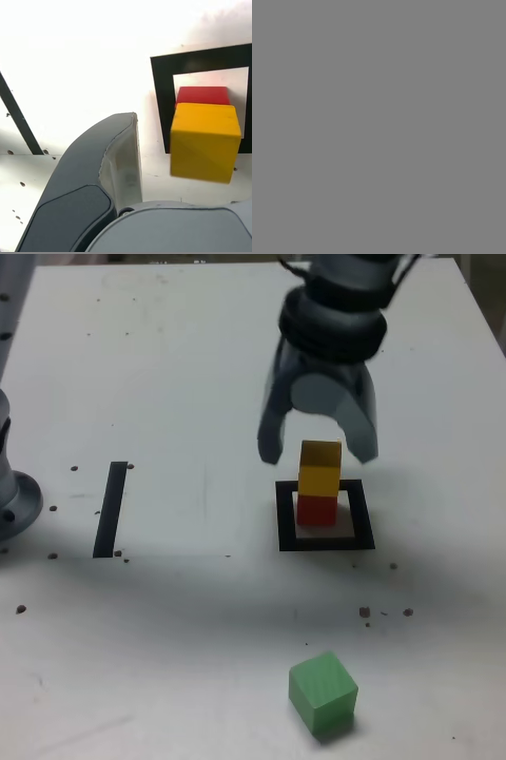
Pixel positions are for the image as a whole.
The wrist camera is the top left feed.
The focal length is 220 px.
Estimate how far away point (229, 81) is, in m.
0.186
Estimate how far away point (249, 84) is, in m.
0.184
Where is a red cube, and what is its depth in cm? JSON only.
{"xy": [201, 95], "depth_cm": 18.0}
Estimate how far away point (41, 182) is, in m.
0.341
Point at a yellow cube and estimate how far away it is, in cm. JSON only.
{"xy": [204, 141], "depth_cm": 13.7}
